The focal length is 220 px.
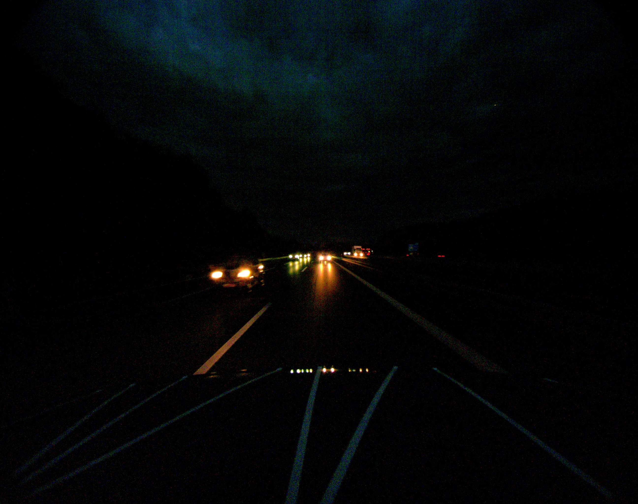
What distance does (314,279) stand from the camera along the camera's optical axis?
1368 cm

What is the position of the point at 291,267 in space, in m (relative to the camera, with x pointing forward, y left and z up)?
(25.19, 3.28, -1.47)

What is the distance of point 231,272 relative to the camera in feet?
29.1

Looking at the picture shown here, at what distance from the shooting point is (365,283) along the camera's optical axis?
11.4m

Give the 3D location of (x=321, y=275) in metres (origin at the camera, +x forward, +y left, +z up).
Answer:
(15.90, -0.10, -1.48)

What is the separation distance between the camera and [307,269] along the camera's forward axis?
21.2m

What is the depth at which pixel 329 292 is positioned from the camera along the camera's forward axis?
915 centimetres

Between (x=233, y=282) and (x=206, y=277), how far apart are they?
33.1ft

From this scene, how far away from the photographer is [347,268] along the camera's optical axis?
71.0ft

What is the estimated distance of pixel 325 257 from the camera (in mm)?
39650

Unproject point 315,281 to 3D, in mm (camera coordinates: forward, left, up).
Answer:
(12641, 258, -1528)

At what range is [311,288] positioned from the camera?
1042 centimetres

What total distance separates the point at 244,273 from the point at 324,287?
3676 mm

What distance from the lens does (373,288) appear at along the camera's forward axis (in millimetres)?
9787
